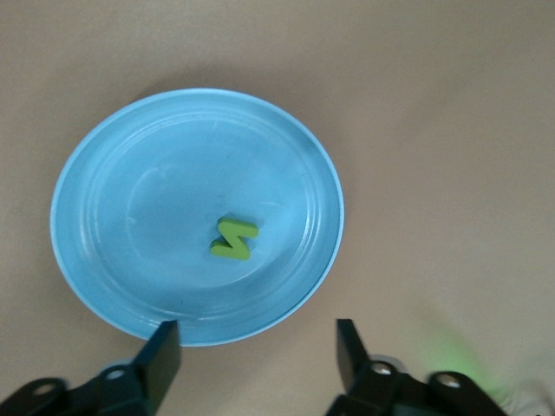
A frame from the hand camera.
Image question: is the small green hooked lowercase letter up or down from the blue plate at (186, 159)?
1) up
2) down
Answer: 2) down
which way from the gripper is the small green hooked lowercase letter in the image, left or right?
1) left
2) right
Answer: 1) left
Assume the gripper stays where it is. Does the blue plate at (186, 159) need to move right to align with it?
1) Yes
2) No
Answer: 1) Yes
Would the fingertips move past the small green hooked lowercase letter with the gripper advancing 20 centimeters?
1) No
2) Yes
Answer: 2) Yes
